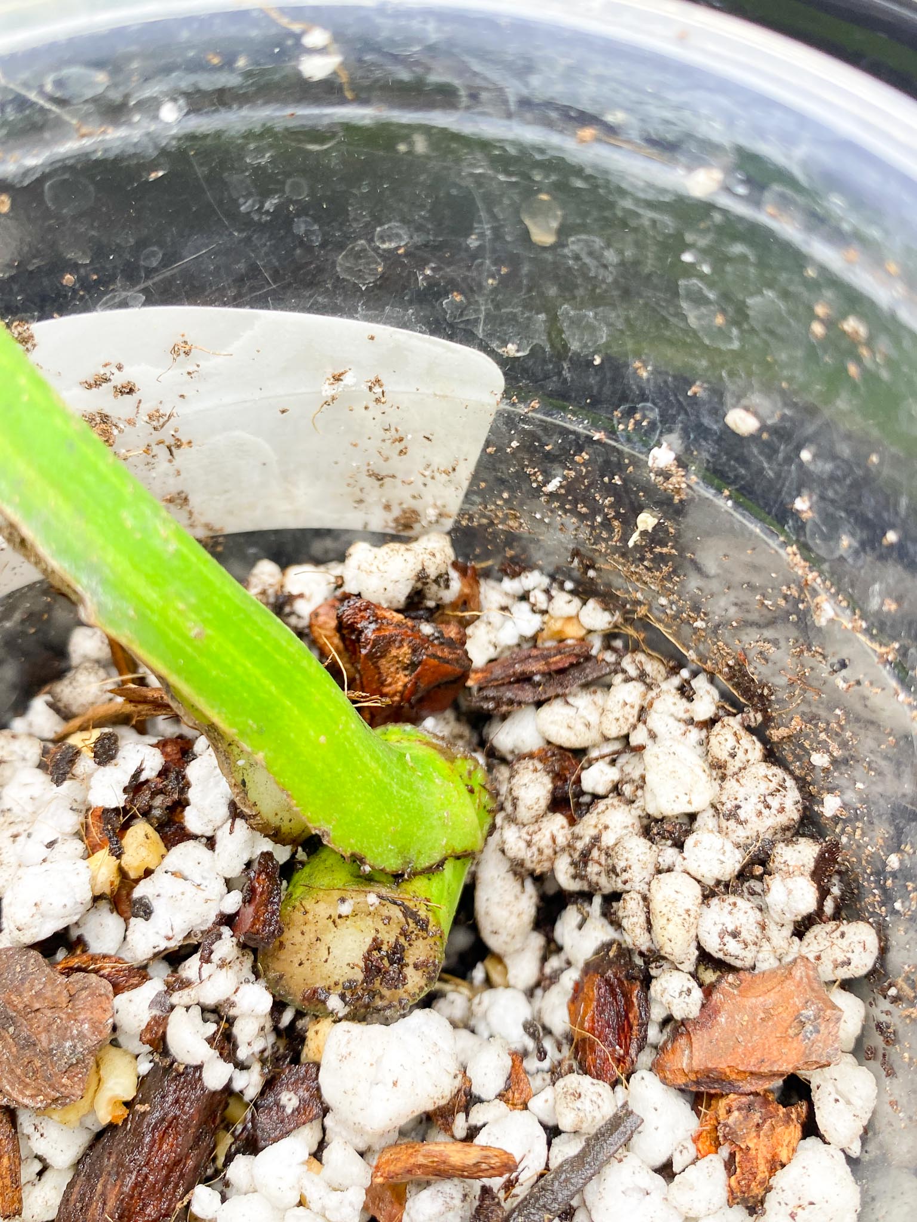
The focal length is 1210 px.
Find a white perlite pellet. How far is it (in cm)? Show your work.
Position in the image: (389, 1072)
Opposite edges: (325, 1096), (454, 1046)
Size in pixels = √((454 − 325)² + (1096 − 1046)²) = 138 px
Real size ≈ 1.3 cm
Depth = focal length × real size / size in pixels = 1210 × 1.3 / 138 = 11.4 cm
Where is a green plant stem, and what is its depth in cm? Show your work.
Position in the image: (361, 936)
Opposite edges: (263, 973), (456, 902)
Size in pixels = √((456 − 263)² + (973 − 902)²) = 206 px
Real size ≈ 1.9 cm
Depth = focal length × real size / size in pixels = 1210 × 1.9 / 206 = 11.2 cm
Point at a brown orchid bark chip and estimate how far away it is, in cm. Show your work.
Position in the image: (753, 1031)
Opposite edges: (653, 1071), (831, 1002)
Size in pixels = √((831 − 653)² + (1071 − 1002)²) = 191 px
Real size ≈ 1.8 cm
Depth = focal length × real size / size in pixels = 1210 × 1.8 / 191 = 11.4 cm
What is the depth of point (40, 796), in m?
0.123
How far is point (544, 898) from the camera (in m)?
0.133
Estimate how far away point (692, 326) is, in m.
0.116
